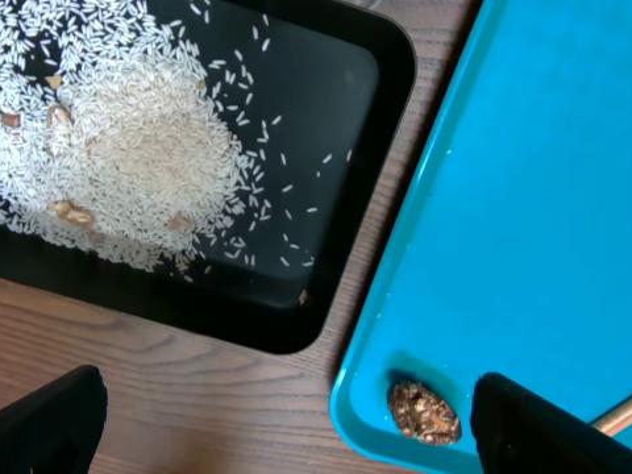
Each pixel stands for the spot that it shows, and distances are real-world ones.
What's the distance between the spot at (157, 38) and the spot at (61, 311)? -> 18.9 centimeters.
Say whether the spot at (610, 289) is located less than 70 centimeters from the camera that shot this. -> Yes.
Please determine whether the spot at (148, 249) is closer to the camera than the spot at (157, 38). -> No.
